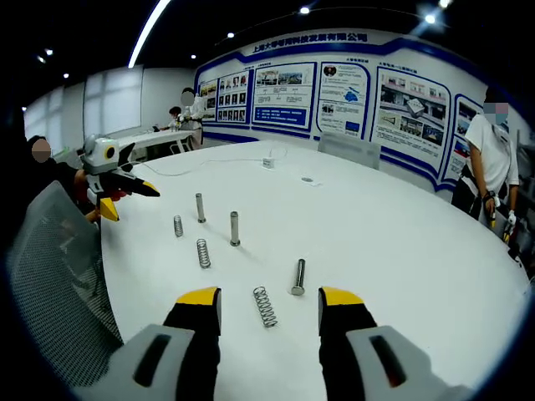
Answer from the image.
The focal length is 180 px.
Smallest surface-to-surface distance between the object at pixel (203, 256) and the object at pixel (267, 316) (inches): 2.9
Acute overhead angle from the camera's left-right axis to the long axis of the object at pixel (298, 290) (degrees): 81
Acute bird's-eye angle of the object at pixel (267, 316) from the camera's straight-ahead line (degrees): 20
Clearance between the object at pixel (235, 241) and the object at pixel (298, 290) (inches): 3.9
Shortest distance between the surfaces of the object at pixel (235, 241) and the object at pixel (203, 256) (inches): 1.6
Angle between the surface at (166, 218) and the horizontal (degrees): 0
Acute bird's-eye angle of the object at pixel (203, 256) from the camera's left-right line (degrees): 66
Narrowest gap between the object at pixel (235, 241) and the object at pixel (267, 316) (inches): 3.5
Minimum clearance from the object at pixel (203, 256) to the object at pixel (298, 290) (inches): 4.6
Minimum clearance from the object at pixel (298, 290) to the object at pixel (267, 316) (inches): 1.2
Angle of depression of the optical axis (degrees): 27
